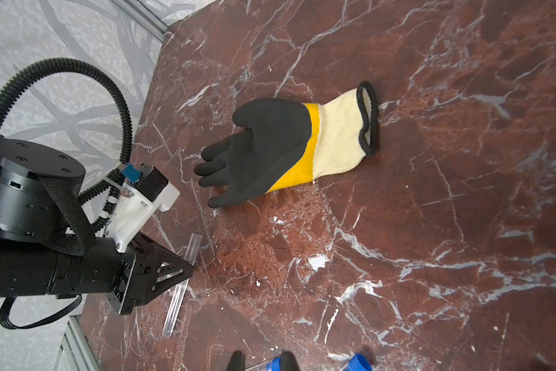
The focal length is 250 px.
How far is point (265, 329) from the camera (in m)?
0.270
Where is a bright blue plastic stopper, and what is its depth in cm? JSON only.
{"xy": [272, 364], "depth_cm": 24.2}
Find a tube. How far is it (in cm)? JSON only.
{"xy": [193, 245], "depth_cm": 36.6}
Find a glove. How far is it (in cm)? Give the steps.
Location: (299, 142)
Endpoints: (274, 98), (300, 183)
Apparent size = sqrt((300 - 274)**2 + (183 - 98)**2) = 89 px
Actual size ~ 10.2 cm
Distance from the camera = focal length * actual size / apparent size = 250 * 10.2 / 89 = 28.7 cm
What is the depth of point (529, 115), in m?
0.171
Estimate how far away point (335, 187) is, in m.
0.249
